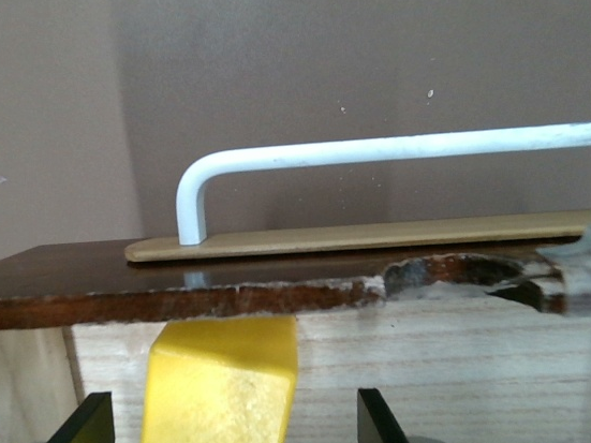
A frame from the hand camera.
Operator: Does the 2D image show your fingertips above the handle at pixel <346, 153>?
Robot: No
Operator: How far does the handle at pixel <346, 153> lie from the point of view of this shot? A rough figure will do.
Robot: 13 cm
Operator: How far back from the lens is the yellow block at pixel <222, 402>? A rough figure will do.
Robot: 13 cm
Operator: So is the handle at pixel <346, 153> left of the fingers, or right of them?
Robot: Right
